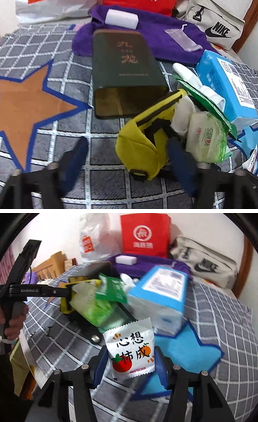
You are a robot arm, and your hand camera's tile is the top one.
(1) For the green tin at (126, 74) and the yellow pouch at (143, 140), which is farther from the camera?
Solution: green tin
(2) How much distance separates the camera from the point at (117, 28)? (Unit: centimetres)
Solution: 30.2
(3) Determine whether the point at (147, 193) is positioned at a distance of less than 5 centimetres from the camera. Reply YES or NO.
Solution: NO.
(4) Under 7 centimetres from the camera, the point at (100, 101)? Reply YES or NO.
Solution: NO.
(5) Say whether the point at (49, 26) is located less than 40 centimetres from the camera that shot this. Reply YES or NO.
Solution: YES.
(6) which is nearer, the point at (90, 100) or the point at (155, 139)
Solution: point at (155, 139)
